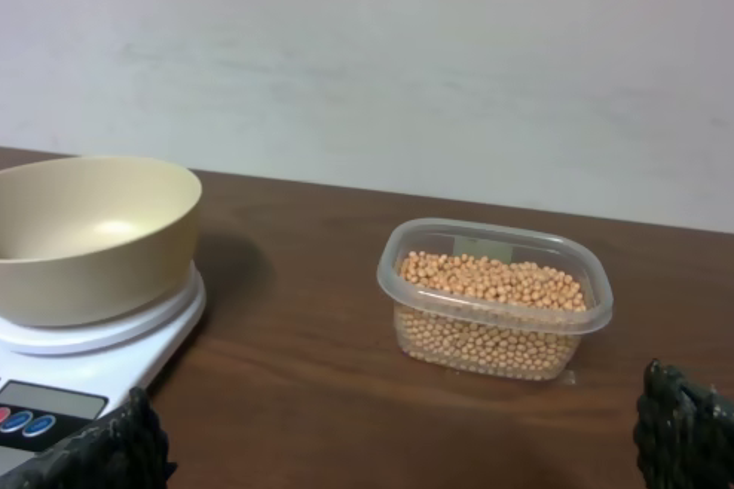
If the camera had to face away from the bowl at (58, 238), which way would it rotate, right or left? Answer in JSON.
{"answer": "right"}
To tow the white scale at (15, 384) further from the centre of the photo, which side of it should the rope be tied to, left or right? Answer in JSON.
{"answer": "left"}
